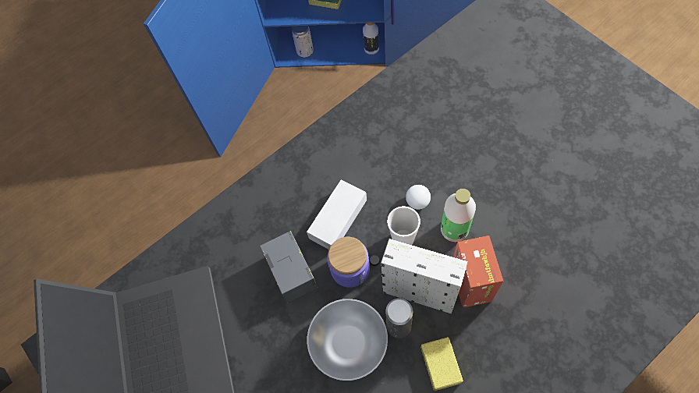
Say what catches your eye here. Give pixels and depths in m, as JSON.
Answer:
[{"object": "bowl", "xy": [347, 339], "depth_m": 1.256}, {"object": "bottle", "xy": [458, 215], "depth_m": 1.214}, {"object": "box", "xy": [478, 271], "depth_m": 1.144}]

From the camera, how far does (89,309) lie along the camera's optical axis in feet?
4.07

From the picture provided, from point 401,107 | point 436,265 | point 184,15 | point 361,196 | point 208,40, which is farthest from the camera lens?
point 208,40

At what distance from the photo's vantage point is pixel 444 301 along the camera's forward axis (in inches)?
47.28

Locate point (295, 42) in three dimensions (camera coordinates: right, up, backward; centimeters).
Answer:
(-21.2, 60.2, -229.9)

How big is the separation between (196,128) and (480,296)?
144.4cm

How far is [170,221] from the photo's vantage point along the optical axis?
6.921 ft

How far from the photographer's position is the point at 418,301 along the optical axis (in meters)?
1.27

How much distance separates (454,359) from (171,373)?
593 mm

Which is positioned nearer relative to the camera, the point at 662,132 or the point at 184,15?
the point at 662,132

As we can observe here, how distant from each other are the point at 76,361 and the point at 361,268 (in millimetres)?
594

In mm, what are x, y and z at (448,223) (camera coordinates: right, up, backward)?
(212, -58, -1262)

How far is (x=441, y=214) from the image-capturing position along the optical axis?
136.7cm

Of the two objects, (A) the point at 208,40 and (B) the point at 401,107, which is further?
(A) the point at 208,40

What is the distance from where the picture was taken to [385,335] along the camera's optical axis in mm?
1218

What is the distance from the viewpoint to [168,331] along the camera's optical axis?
1283mm

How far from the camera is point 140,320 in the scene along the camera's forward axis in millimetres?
1298

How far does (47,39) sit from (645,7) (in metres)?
2.49
